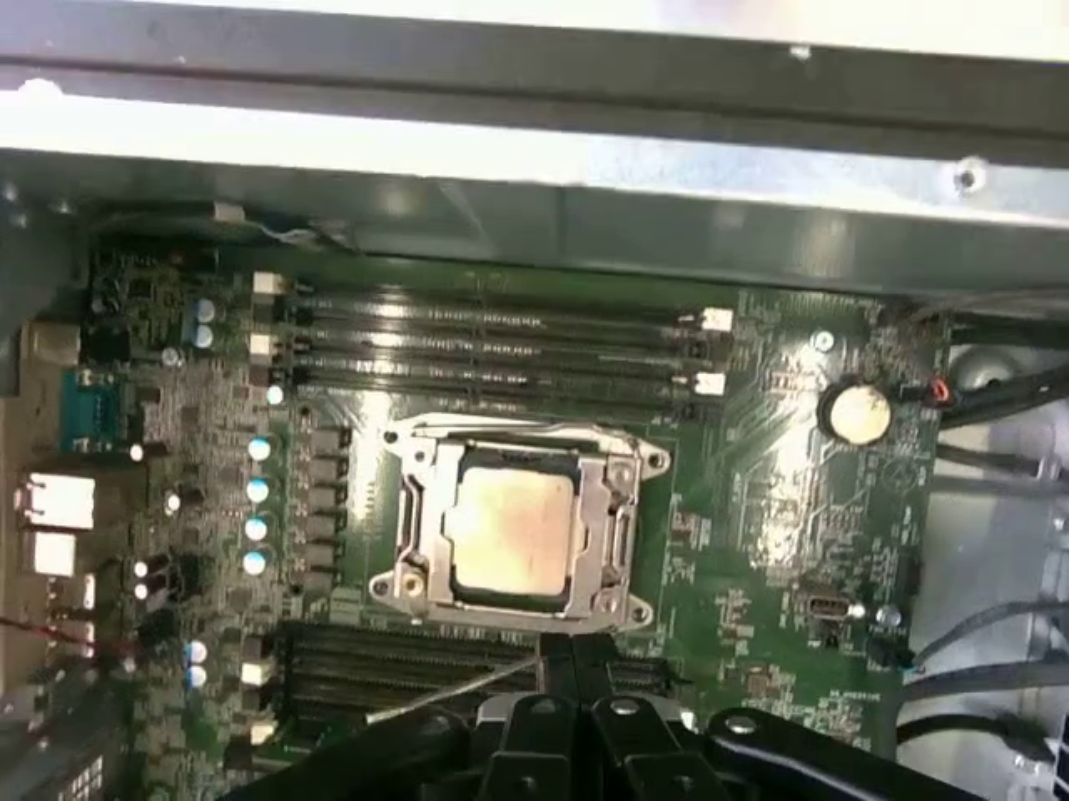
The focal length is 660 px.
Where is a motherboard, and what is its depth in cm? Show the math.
Position in the image: (410, 468)
Edges: (95, 519), (918, 541)
Apparent span = sqrt((918 - 95)**2 + (541 - 519)**2) = 823 px
Actual span ~ 28.7 cm
Depth = focal length * actual span / apparent span = 660 * 28.7 / 823 = 23.0 cm
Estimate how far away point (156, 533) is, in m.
0.247
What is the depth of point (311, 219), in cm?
20.3
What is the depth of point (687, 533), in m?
0.238
